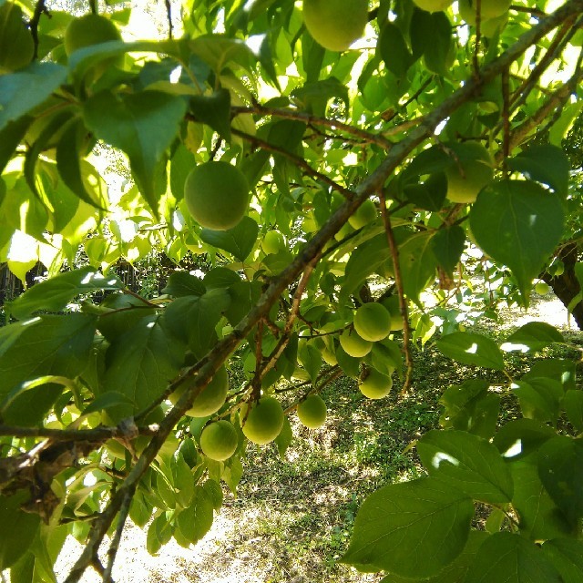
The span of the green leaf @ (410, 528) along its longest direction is 6.7 cm.
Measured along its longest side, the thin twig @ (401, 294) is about 12.6 cm.
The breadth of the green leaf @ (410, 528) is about 4.7 cm.
